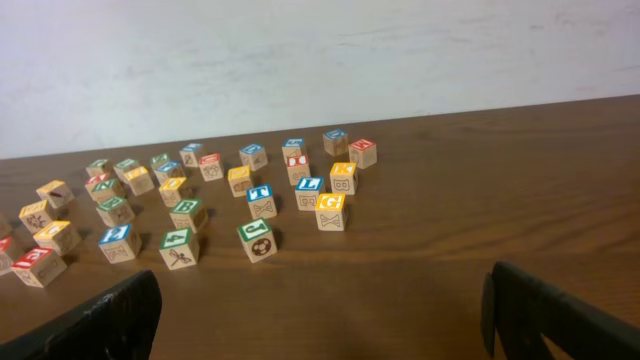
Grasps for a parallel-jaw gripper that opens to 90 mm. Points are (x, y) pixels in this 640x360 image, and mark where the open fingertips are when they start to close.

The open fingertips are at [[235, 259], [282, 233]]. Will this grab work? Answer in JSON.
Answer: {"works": true}

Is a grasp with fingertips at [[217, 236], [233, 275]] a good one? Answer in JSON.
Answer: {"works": false, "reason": "misses"}

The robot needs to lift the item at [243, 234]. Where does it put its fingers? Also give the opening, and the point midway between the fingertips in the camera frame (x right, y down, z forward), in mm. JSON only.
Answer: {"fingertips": [[236, 256], [282, 235]], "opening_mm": 53, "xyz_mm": [-61, 71, 346]}

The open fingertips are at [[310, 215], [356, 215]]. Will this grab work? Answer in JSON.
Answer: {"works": true}

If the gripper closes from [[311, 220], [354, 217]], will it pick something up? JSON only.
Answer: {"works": true}

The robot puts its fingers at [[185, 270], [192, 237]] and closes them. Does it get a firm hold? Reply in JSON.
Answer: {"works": true}

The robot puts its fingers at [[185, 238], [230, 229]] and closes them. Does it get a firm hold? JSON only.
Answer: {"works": false, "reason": "slips"}

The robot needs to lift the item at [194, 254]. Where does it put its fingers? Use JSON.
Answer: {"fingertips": [[160, 258], [207, 249]]}

